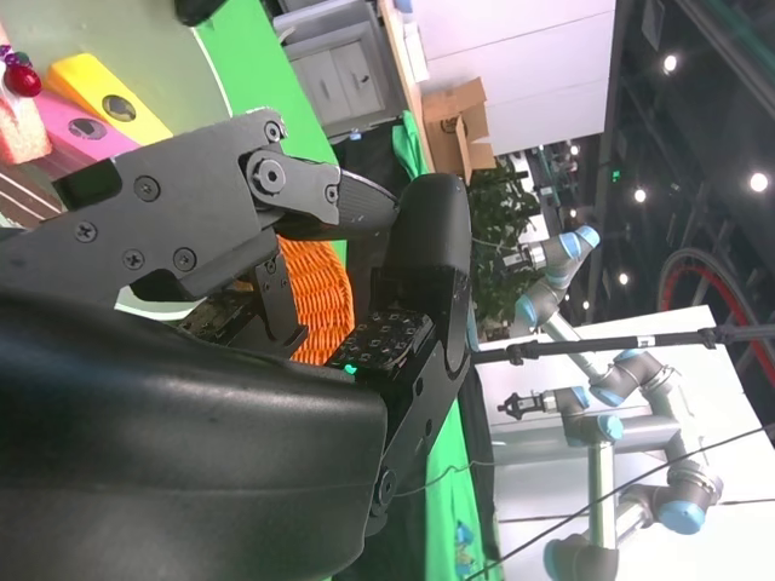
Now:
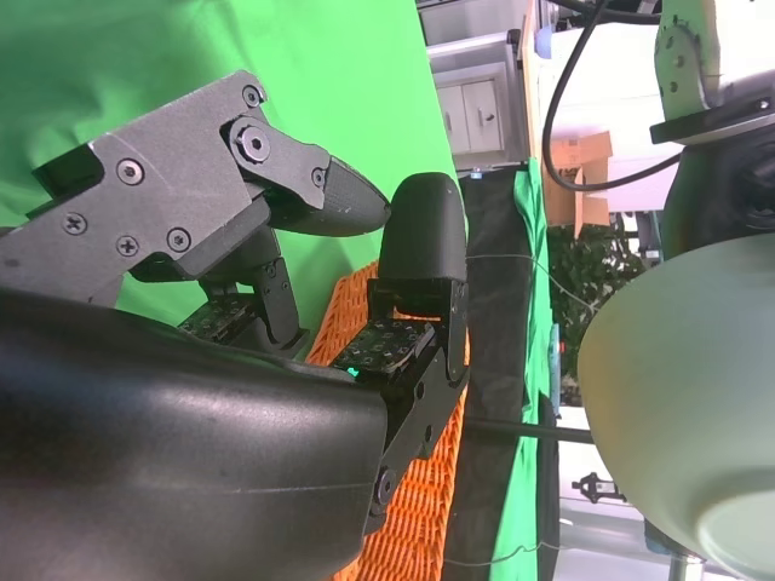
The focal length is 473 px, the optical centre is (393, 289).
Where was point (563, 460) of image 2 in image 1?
[485, 386]
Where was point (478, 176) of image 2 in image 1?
[358, 136]
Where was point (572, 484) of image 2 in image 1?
[497, 408]
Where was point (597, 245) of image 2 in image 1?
[493, 189]
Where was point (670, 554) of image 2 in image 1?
[587, 445]
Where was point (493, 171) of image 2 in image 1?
[371, 129]
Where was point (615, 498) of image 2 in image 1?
[536, 410]
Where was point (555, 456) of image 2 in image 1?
[476, 386]
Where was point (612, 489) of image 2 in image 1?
[532, 403]
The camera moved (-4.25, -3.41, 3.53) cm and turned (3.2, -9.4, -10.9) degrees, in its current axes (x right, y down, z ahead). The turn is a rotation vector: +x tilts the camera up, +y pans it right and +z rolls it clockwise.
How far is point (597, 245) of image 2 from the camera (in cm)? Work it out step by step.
Same point in image 1: (493, 189)
Lens distortion: small
Corrected for the turn = (493, 189) rotated by (-3.2, 9.4, 10.9) degrees = (592, 241)
Shift in x = 592 − 597 = -5 px, too small to triangulate
Depth ≈ 441.5 cm
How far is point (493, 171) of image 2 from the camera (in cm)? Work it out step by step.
Same point in image 1: (371, 129)
Lens distortion: small
Corrected for the turn = (371, 129) rotated by (-3.2, 9.4, 10.9) degrees = (476, 162)
Shift in x = 476 − 493 = -17 px
Pixels from centre = 476 − 393 = 83 px
Depth = (focal length × move right − pixels from centre × move ahead) / shift = (473 × (-4.25) − 83 × 3.53) / (-17) = (-2010.25 − 292.99) / (-17) = -2303.24 / (-17) = 135.5 cm
